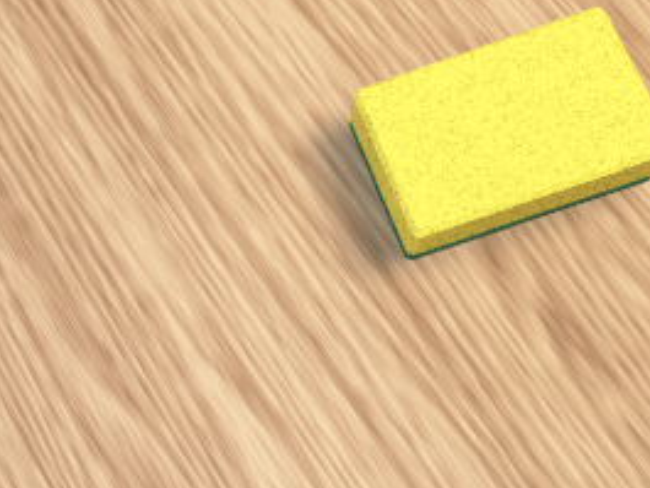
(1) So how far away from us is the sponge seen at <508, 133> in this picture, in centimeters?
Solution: 42.7 cm
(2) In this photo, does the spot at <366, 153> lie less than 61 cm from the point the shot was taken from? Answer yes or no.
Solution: yes
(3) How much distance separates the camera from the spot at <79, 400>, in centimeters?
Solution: 41.9 cm
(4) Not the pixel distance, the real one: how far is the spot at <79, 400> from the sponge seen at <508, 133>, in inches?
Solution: 7.4 in
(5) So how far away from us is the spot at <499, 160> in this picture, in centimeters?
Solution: 42.4 cm
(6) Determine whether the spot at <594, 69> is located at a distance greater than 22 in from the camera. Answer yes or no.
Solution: no
